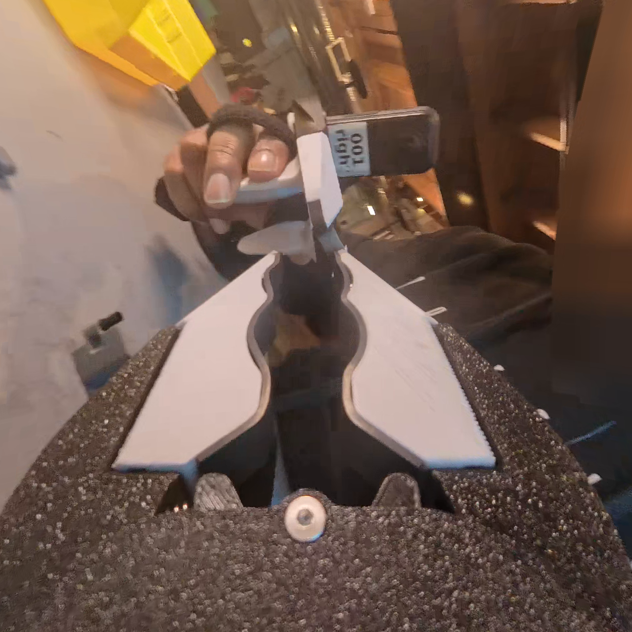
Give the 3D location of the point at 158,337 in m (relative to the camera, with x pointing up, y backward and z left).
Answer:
(-0.005, -0.092, 0.040)

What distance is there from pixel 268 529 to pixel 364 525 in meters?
0.014

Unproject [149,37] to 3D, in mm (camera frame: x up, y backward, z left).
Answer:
(369, -445, 220)

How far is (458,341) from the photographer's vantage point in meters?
0.091

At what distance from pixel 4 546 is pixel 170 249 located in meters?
0.261

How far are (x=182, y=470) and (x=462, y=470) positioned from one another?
49 mm

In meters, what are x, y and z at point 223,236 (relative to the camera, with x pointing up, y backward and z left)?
(0.081, -0.352, 0.093)

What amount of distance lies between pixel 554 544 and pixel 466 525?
0.56 inches

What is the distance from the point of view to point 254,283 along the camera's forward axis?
0.112m

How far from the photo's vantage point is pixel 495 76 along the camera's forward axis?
351.3 centimetres

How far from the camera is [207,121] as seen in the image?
2.027 ft

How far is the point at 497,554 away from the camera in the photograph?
0.051 meters

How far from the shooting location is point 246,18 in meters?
4.048

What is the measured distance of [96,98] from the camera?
0.298 m

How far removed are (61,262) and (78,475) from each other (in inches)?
5.72

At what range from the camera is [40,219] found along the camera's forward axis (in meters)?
0.170

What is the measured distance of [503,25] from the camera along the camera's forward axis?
10.615 feet
